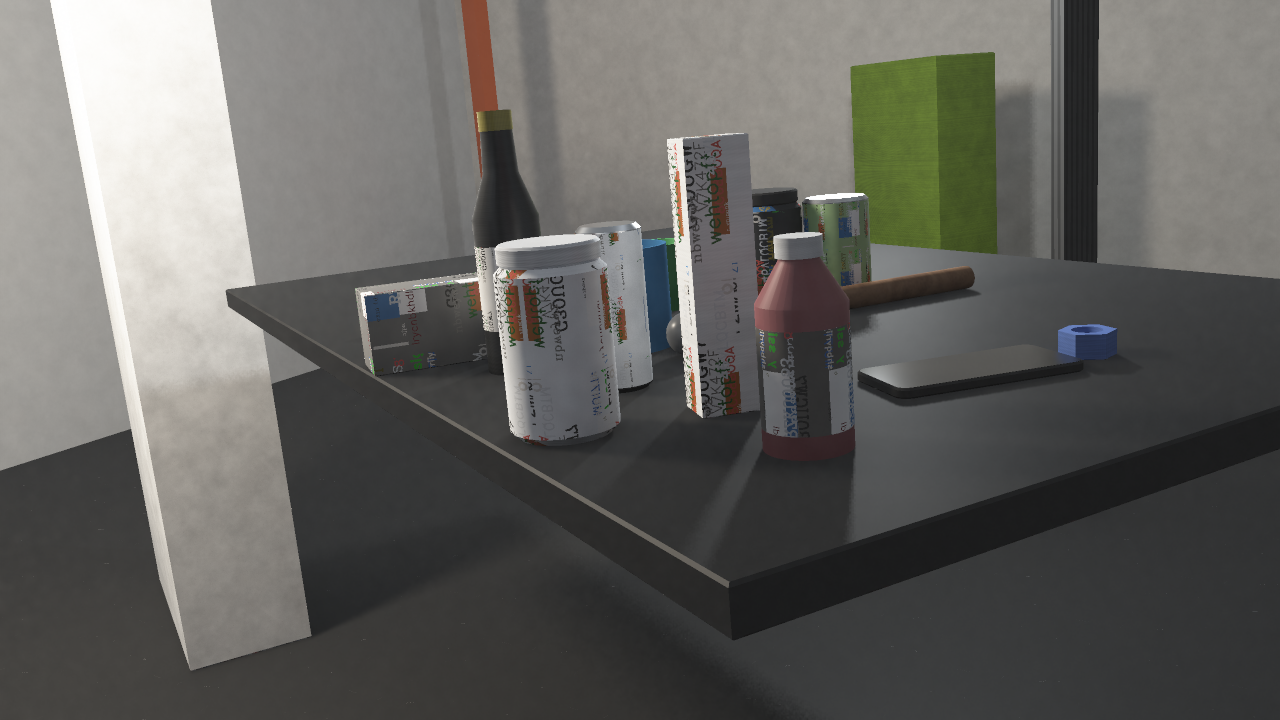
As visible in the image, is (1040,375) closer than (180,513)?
Yes

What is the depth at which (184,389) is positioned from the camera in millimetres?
1891

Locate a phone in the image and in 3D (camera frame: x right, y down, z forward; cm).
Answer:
[968,371], at (24.7, 0.9, 82.9)

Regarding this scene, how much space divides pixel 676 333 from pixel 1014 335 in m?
0.299

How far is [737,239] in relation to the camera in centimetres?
77.2

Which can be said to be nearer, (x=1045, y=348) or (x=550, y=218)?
(x=1045, y=348)

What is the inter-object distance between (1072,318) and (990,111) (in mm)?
2397

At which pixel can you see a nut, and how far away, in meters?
(1088, 341), 0.863 meters

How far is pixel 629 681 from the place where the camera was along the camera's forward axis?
5.930 feet

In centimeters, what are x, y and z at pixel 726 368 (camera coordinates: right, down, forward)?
(6.2, 0.6, 78.8)

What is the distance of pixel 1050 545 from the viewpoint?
2200 mm

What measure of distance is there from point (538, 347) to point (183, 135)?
4.417 feet

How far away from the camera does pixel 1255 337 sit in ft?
2.930

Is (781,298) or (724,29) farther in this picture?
(724,29)

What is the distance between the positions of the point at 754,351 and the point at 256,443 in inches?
55.48

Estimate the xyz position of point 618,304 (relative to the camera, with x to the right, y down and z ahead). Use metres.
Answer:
(-0.017, -0.044, 0.866)

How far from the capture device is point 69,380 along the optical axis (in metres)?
3.593

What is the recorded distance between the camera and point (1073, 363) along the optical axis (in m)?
0.829

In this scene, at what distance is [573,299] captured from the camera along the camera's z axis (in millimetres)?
731
